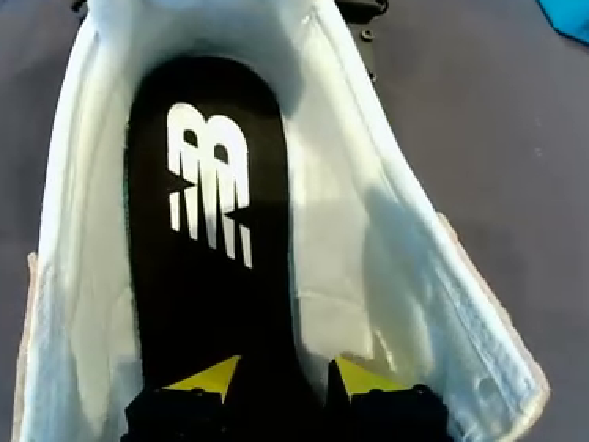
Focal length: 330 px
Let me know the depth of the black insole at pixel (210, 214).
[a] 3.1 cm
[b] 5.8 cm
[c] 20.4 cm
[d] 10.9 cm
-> d
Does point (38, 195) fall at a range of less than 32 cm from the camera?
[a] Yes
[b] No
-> a
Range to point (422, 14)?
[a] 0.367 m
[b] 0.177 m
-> b
